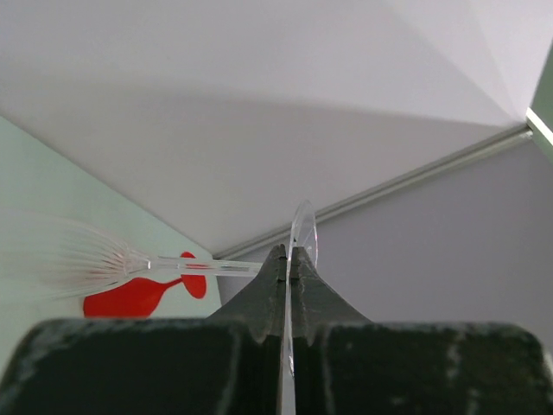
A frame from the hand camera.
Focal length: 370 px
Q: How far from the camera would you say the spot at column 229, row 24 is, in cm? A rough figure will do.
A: 54 centimetres.
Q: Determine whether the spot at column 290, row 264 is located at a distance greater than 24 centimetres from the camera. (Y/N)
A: N.
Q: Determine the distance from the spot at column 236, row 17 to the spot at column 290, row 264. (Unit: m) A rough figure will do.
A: 0.51 metres.
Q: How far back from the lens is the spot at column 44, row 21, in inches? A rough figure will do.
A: 19 inches.
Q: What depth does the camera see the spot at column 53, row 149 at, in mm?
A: 644 millimetres.
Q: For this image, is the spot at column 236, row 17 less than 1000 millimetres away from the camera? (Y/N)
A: Y.
